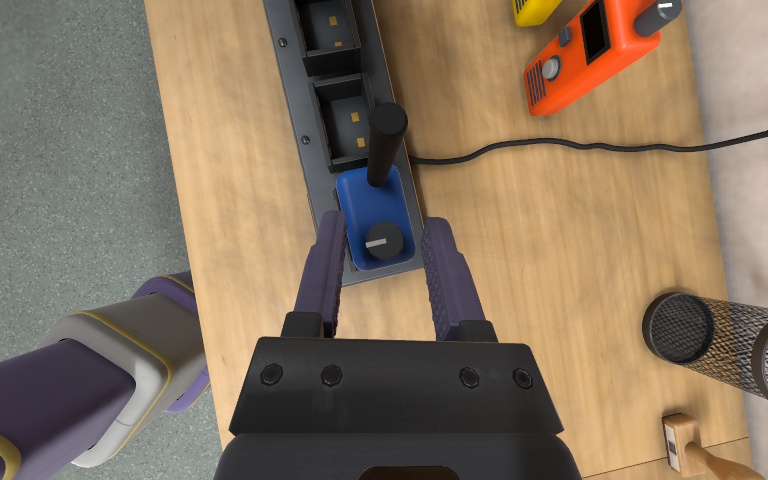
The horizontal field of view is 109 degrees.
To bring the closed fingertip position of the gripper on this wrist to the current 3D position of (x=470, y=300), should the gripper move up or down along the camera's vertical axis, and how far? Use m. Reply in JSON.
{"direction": "down", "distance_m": 0.026}

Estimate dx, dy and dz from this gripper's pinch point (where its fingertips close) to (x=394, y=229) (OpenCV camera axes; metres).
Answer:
(0.004, 0.001, -0.005)

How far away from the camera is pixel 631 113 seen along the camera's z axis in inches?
12.64

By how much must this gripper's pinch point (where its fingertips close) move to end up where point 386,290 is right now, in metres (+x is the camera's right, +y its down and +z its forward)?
(0.002, 0.060, 0.168)

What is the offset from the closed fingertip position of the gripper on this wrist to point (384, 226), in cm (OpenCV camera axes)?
(0.0, 0.0, -0.5)

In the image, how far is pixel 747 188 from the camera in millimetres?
302

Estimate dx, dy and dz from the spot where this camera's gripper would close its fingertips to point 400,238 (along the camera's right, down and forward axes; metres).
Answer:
(0.007, 0.005, -0.005)

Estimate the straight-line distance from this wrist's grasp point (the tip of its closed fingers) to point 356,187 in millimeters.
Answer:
28

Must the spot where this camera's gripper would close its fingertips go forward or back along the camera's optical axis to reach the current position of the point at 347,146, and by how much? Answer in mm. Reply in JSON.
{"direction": "forward", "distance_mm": 126}

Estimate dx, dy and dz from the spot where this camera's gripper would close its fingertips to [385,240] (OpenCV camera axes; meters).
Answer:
(0.000, 0.006, -0.006)

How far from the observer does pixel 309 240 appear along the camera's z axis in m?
0.292

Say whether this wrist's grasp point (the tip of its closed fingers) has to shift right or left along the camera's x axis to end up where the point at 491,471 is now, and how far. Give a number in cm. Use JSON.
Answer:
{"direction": "right", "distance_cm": 1.9}

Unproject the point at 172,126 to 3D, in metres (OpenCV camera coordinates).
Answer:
(-0.215, -0.115, 0.282)

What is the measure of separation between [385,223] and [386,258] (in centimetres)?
1.6

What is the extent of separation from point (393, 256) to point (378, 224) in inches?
0.63

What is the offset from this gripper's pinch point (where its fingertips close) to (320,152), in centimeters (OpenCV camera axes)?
(-5.9, -7.4, 12.4)

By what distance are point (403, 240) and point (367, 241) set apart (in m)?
0.016

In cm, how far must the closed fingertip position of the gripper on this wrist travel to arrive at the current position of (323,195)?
14.0

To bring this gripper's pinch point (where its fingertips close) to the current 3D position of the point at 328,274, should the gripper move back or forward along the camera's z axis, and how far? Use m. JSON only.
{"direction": "back", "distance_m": 0.035}

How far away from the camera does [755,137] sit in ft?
0.872
